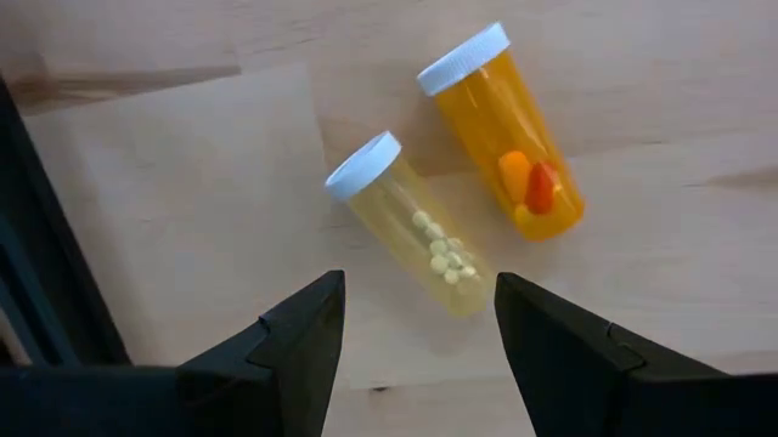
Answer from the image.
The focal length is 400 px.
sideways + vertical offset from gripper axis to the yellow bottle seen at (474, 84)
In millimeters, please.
Right by 15 millimetres; up by 54 millimetres
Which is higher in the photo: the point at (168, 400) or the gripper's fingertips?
The gripper's fingertips
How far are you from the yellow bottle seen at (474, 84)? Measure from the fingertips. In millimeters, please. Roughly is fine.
64 millimetres
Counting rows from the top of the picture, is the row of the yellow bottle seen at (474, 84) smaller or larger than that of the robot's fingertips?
Smaller
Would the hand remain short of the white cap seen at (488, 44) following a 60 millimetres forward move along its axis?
No
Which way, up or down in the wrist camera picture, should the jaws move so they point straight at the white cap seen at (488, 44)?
Up
